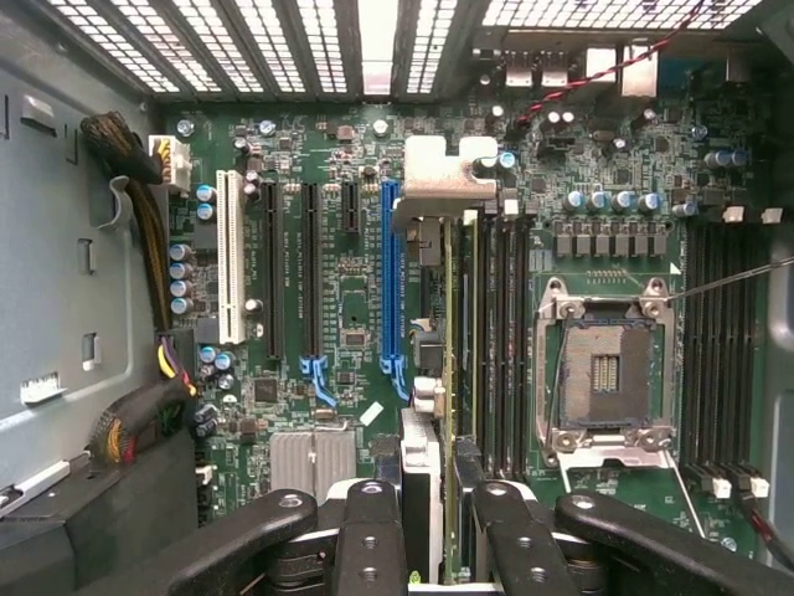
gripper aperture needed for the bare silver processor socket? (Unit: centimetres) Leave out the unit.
8
